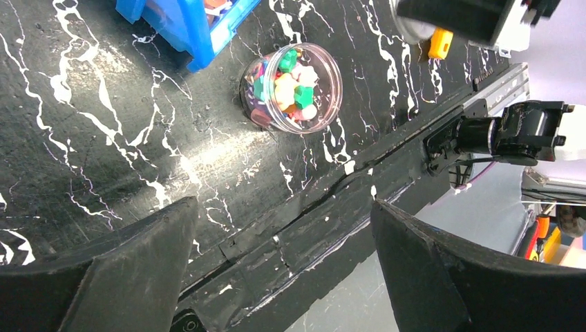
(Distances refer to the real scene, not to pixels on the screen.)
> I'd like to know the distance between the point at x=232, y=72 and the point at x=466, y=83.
~452mm.
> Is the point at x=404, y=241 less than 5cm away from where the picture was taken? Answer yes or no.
No.
